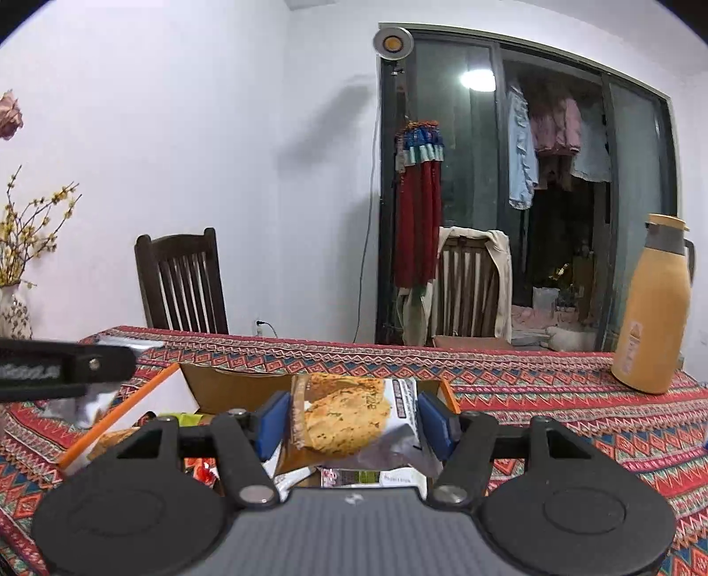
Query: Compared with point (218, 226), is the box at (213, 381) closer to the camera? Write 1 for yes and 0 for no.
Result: 1
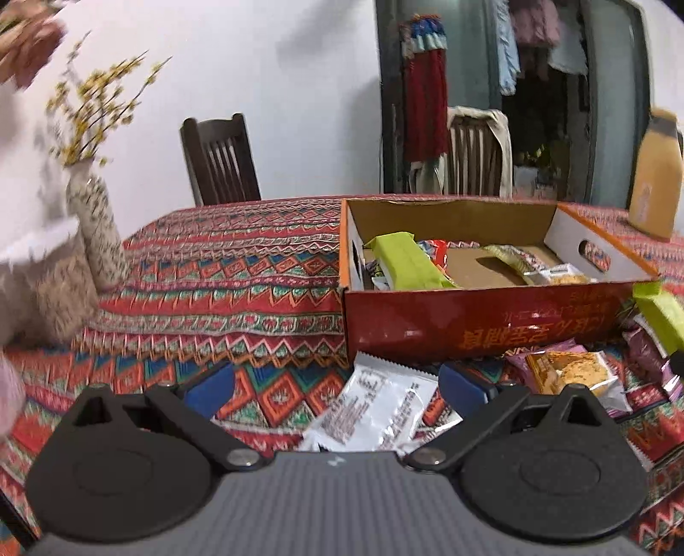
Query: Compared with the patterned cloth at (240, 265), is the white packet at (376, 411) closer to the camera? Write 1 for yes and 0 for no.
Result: 1
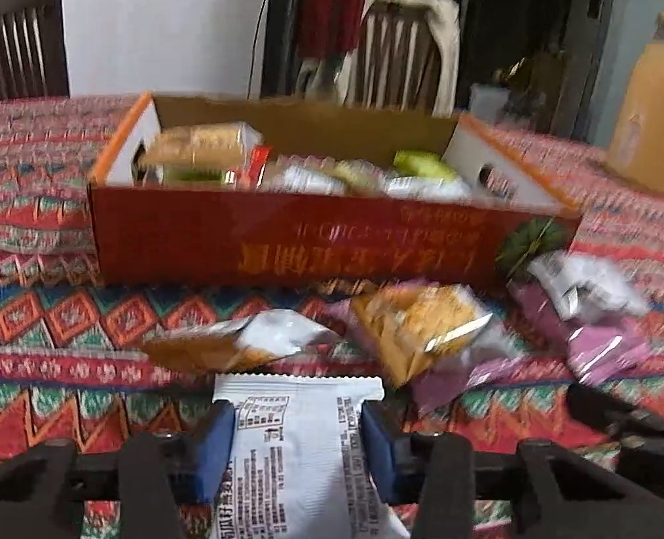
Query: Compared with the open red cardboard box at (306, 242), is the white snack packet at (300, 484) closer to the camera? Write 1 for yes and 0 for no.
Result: 1
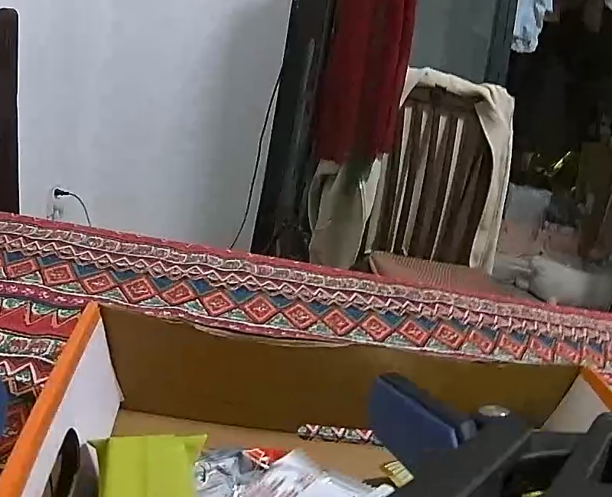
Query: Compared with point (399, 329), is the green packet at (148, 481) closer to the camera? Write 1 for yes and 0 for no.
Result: 1
